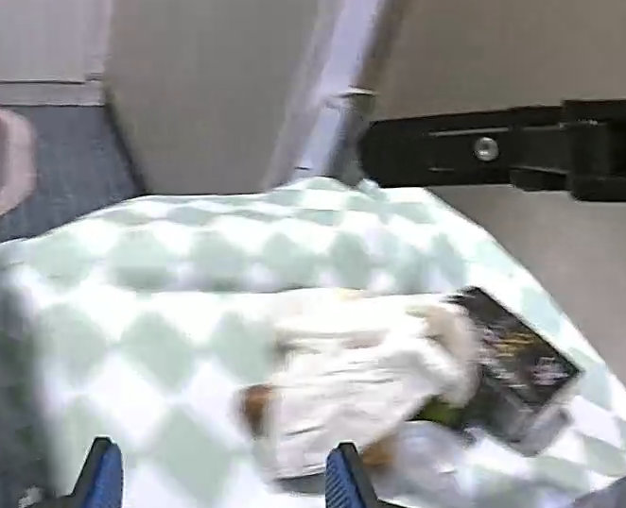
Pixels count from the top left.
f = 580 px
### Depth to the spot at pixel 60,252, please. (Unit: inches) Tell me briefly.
The distance between the lens and the spot at pixel 60,252 is 9.1 inches.

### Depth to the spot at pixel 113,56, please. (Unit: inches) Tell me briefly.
The distance between the lens and the spot at pixel 113,56 is 51.2 inches.

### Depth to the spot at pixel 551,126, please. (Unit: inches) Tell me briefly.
The distance between the lens and the spot at pixel 551,126 is 4.5 inches.

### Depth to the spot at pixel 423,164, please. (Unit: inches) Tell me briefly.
The distance between the lens and the spot at pixel 423,164 is 5.8 inches.

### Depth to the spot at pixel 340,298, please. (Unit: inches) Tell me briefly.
The distance between the lens and the spot at pixel 340,298 is 10.0 inches.

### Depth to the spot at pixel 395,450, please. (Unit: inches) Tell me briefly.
The distance between the lens and the spot at pixel 395,450 is 8.1 inches.

